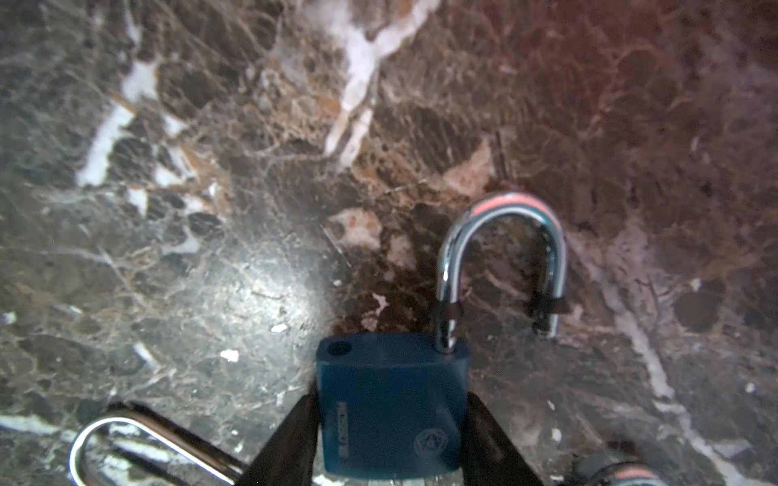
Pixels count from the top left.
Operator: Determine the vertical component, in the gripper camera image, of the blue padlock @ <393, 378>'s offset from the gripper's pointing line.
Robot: The tool-frame vertical offset from the gripper line to the blue padlock @ <393, 378> comes out to 1.0 inches up.
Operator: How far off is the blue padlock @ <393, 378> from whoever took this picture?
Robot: The photo places the blue padlock @ <393, 378> at a depth of 3.0 inches.
